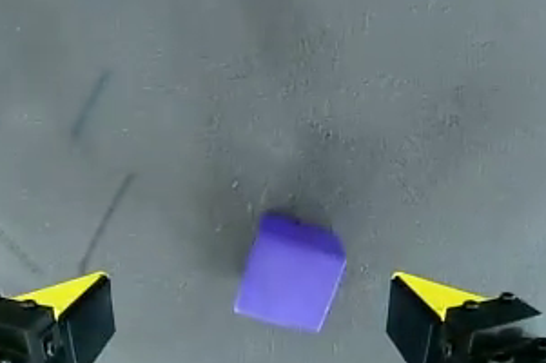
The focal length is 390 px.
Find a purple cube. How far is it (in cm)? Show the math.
Pixel: (292, 271)
Edge pixels: (246, 259), (338, 289)
Apparent size = sqrt((338 - 246)^2 + (289 - 259)^2) = 97 px
Actual size ≈ 3.1 cm
Depth = focal length * actual size / apparent size = 390 * 3.1 / 97 = 12.5 cm
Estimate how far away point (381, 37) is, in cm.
14.1
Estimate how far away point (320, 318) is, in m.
0.115
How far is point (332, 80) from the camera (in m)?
0.143
